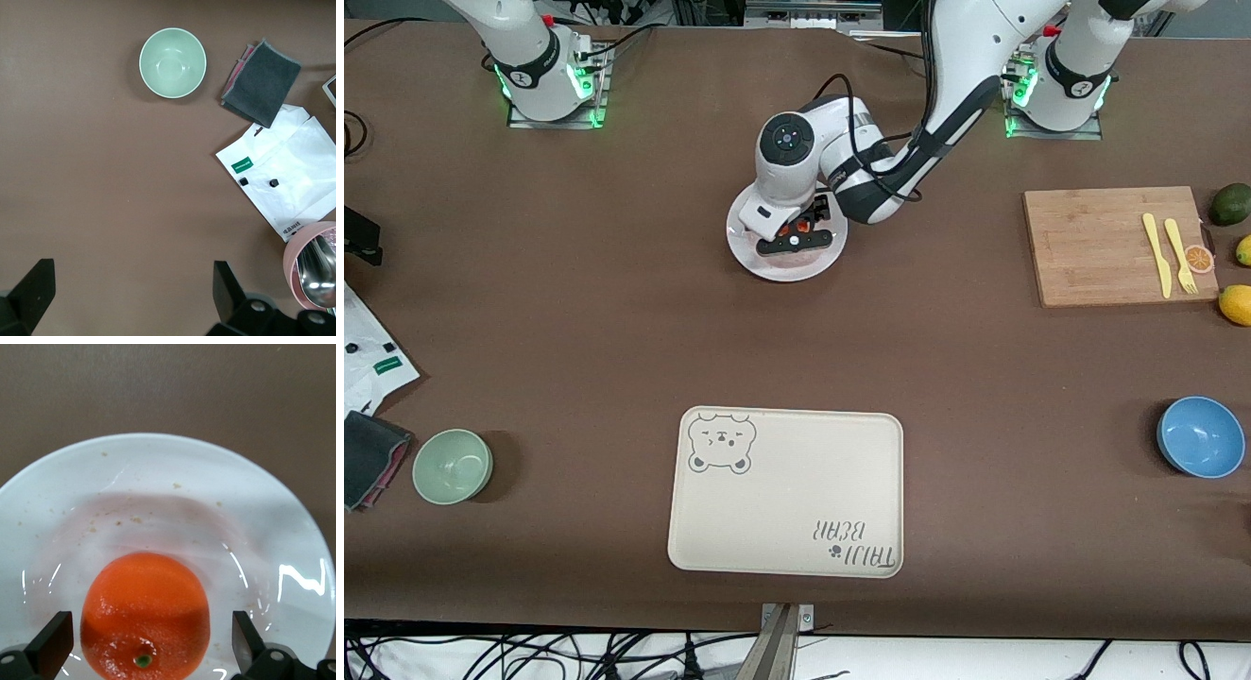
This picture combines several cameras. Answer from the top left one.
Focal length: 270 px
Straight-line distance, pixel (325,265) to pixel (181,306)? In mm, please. 324
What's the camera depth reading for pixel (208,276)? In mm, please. 624
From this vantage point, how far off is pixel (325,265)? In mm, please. 568
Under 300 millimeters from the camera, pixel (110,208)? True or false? false
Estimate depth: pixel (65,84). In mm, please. 521
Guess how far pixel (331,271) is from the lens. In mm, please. 565
